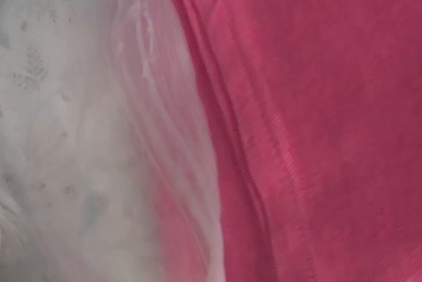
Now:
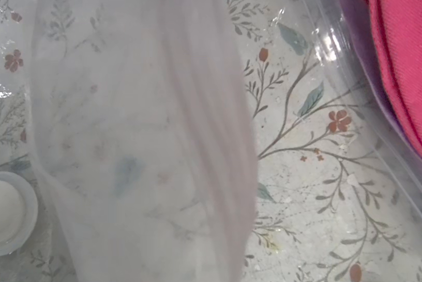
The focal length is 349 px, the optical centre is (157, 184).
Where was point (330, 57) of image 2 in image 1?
hidden
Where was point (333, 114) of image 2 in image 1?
hidden
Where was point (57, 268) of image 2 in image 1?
out of view
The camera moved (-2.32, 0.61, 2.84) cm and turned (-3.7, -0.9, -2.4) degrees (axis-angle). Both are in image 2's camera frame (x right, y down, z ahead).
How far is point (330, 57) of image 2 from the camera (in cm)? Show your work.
In image 1: hidden, so can't triangulate
Depth ≈ 24.4 cm
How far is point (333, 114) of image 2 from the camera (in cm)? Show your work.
In image 1: hidden, so can't triangulate
Depth ≈ 23.6 cm
